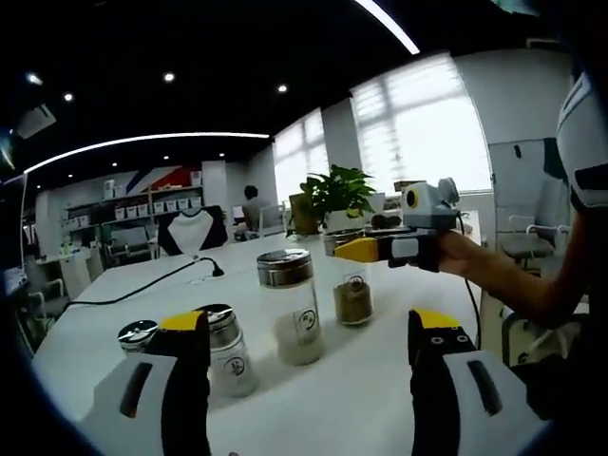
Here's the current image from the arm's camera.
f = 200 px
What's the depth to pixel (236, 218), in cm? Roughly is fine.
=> About 322 centimetres
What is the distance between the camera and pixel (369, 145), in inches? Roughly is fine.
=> About 100 inches
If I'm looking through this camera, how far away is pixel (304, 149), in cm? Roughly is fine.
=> About 358 centimetres
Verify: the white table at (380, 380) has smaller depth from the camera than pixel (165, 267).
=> Yep
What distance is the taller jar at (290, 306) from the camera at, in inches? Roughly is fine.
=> About 7 inches
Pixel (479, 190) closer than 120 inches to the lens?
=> Yep
